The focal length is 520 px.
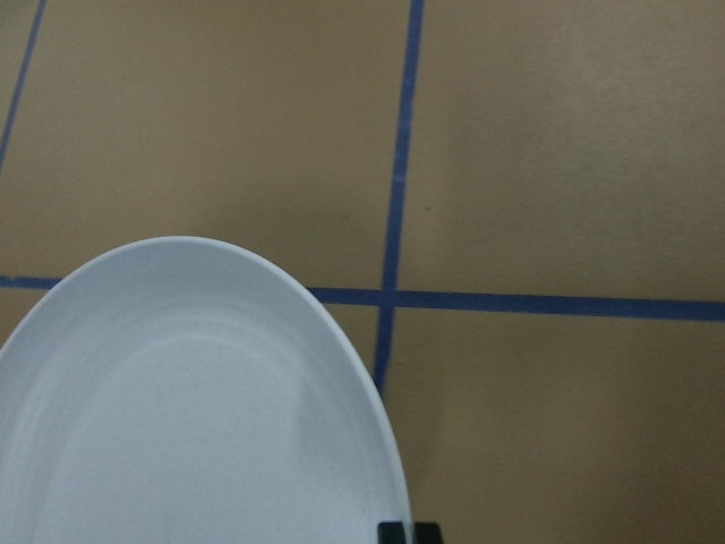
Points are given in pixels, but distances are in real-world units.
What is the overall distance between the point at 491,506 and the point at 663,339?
0.12 meters

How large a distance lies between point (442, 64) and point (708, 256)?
0.20 metres

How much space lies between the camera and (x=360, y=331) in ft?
1.06

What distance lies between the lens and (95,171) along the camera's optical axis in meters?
0.44

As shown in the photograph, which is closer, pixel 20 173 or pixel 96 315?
pixel 96 315

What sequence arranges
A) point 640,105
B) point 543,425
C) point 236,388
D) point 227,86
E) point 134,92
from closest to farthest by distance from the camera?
point 236,388 < point 543,425 < point 640,105 < point 227,86 < point 134,92

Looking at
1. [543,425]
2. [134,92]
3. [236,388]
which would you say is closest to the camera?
[236,388]

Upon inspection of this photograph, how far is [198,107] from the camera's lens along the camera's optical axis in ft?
1.37

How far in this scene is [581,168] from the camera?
0.30 metres

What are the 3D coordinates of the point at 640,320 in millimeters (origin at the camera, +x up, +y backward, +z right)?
(-26, -270, 142)

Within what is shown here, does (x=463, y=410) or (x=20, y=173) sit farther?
(x=20, y=173)

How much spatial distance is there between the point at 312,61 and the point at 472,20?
0.388 ft

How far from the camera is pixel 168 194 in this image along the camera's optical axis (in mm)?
407

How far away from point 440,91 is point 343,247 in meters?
0.12

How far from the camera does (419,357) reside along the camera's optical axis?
305 millimetres

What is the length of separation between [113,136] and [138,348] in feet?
0.93

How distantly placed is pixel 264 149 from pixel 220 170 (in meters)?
0.04

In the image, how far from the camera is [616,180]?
0.951 ft

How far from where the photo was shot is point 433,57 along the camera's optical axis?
0.35 meters

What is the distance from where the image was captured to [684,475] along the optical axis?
0.24 metres

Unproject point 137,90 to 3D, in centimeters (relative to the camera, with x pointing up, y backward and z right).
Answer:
(15.4, -44.7, -19.3)

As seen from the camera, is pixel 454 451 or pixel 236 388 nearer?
pixel 236 388

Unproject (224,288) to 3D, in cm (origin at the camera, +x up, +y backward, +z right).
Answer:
(-0.7, -21.5, -5.7)
